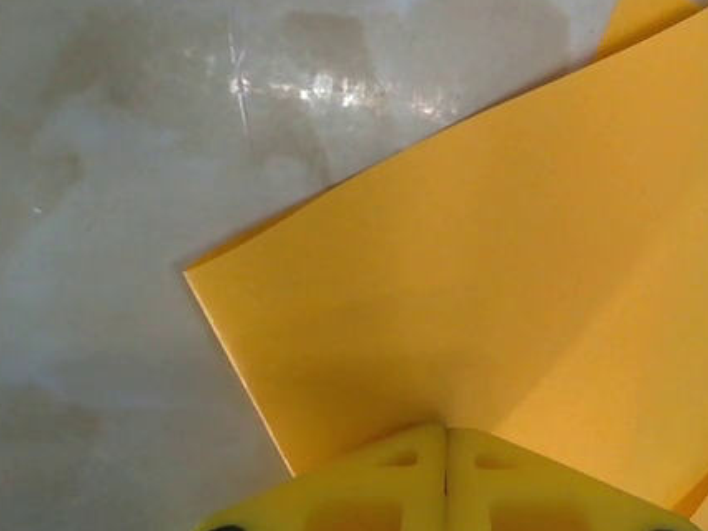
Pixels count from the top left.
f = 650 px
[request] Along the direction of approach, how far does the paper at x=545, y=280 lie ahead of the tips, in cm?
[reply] 1.3
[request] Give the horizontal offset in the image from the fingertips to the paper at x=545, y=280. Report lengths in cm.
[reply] right: 1.4
